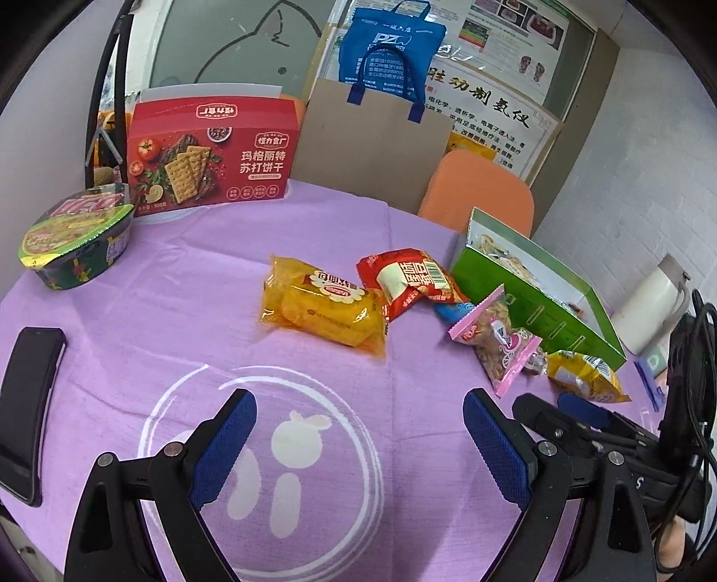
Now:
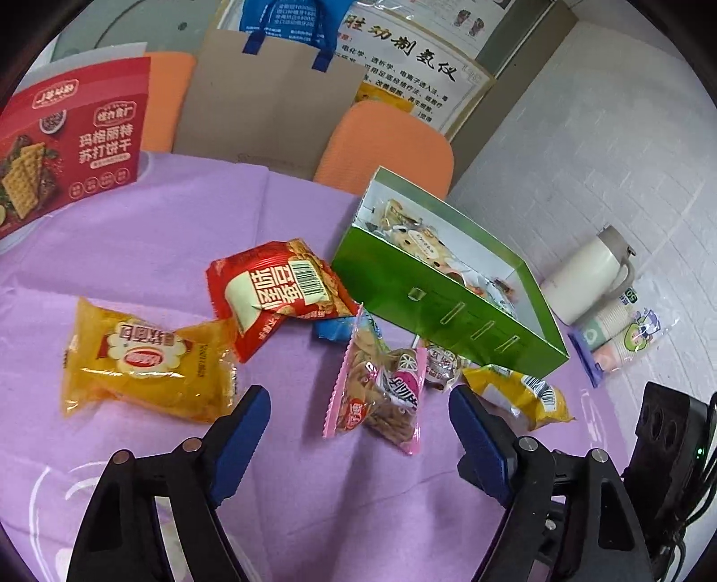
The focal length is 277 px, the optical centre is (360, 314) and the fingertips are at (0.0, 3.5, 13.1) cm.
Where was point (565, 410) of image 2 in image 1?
[619, 386]
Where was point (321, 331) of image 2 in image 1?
[440, 312]
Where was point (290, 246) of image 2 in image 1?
[422, 253]
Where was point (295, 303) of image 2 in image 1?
[429, 285]
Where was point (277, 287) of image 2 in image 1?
[417, 274]
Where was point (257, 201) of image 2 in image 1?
[384, 225]
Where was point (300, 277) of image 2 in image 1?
[431, 271]
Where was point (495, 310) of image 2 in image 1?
[567, 313]
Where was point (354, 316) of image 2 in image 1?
[465, 303]
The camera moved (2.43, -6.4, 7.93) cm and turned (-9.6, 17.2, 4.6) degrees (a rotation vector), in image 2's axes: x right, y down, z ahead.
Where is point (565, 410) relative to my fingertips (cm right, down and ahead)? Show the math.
In image 1: (619, 386)
Lens distortion: significant, but it mostly cancels in the depth
Corrected for the turn = (619, 386) rotated by (9.6, -17.2, -4.6) degrees = (493, 315)
Shift in y = 315 - 410 = -95 px
Pixels from centre = 315 - 314 = 1 px
Depth = (focal length * move down - pixels from centre * move ahead) / shift = (277 * (-6.4) - 1 * 7.93) / (-95) = (-1772.8 - 7.93) / (-95) = -1780.73 / (-95) = 18.7 cm
Right of the camera ~ 18.4 cm
Down from the camera ~ 8.6 cm
From the fingertips = (right, down, depth) - fingertips = (18.4, 8.6, 18.7) - (0.0, 3.5, 13.1) = (18.4, 5.1, 5.6) cm
Would closing now pinch that exact spot? no
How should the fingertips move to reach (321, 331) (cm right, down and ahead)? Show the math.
In image 1: (440, 312)
Lens distortion: small
Corrected for the turn = (440, 312) rotated by (9.6, -17.2, -4.6) degrees = (353, 263)
Shift in y = 263 - 331 = -68 px
Pixels from centre = 263 - 314 = -51 px
Depth = (focal length * move down - pixels from centre * move ahead) / shift = (277 * (-6.4) - (-51) * 7.93) / (-68) = (-1772.8 - (-404.43)) / (-68) = -1368.37 / (-68) = 20.1 cm
Right of the camera = (x - centre x) * depth / focal length = (321 - 360) * 20.1 / 277 = -2.8 cm
Down from the camera = (y - centre y) * depth / focal length = (331 - 314) * 20.1 / 277 = 1.2 cm
From the fingertips = (right, down, depth) - fingertips = (-2.8, 1.2, 20.1) - (0.0, 3.5, 13.1) = (-2.8, -2.3, 7.0) cm
Would closing now pinch that exact spot? no
